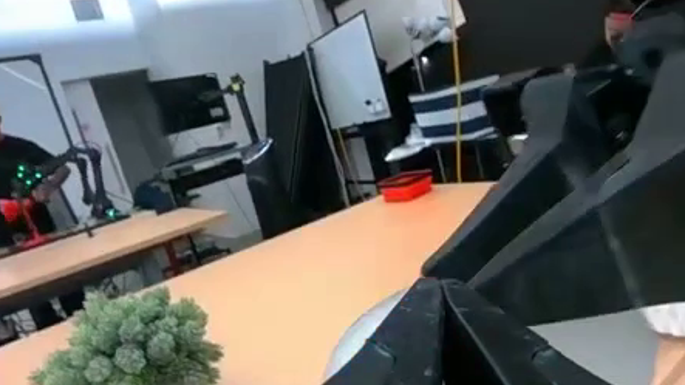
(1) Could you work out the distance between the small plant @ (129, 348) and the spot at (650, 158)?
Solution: approx 41.2 cm
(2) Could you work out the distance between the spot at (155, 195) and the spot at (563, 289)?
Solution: approx 330.9 cm
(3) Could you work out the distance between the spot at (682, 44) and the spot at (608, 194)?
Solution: approx 6.5 cm
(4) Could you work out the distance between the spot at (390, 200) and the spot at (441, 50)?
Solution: approx 259.9 cm
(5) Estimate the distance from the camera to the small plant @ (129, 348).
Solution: Its depth is about 41.2 cm.
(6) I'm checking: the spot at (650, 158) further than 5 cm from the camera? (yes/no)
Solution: yes
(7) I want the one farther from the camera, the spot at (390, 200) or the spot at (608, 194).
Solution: Looks like the spot at (390, 200).
